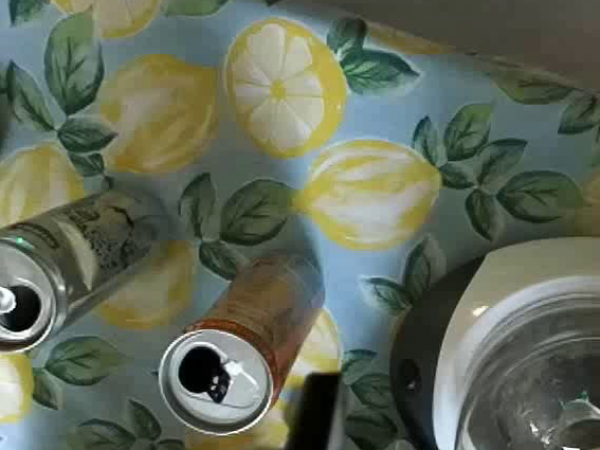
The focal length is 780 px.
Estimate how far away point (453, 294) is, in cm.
47.8
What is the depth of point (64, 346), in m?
0.529
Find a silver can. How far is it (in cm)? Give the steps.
Position in the image: (31, 274)
Endpoints: (32, 218), (81, 315)
Span in the image = √((81 - 32)² + (315 - 218)²) = 109 px
Real span ≈ 5.2 cm
Depth = focal length · real span / span in the image = 780 · 5.2 / 109 = 37.2 cm
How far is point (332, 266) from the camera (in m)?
0.502
